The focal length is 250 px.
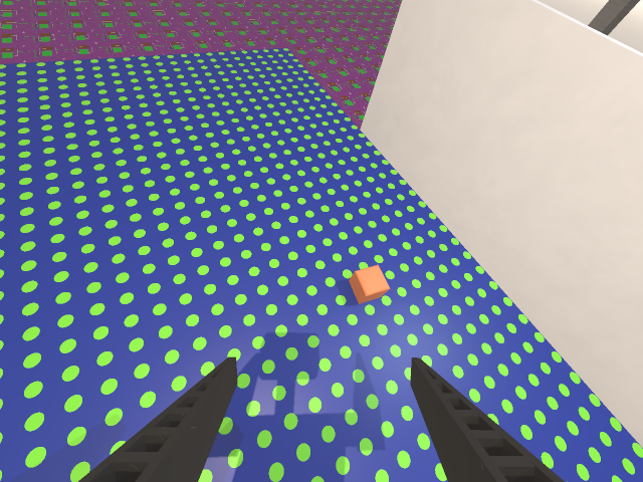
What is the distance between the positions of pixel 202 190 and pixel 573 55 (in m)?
0.659

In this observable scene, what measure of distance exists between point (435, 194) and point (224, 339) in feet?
2.431

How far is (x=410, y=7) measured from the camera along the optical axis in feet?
2.167

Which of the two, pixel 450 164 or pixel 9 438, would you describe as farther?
pixel 450 164

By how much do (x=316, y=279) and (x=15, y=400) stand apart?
0.914 feet

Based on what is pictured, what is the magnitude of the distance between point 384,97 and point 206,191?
727mm

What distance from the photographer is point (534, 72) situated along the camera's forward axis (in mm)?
494

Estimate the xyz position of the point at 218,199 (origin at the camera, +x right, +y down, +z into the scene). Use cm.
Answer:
(-14.1, -5.7, 34.8)

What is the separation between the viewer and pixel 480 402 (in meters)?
0.267

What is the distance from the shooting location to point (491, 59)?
1.795 feet

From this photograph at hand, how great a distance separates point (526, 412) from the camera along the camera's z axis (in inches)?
10.62

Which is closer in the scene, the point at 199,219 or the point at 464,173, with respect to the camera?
the point at 199,219

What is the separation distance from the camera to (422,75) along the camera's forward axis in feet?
2.282

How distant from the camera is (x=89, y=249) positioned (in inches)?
11.19

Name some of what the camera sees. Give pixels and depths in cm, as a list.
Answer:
- block (369,284): 28.3 cm

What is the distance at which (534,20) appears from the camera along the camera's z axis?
0.469m

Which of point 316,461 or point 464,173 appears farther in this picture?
point 464,173

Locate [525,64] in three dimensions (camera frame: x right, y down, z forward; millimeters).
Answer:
(402, -347, 502)
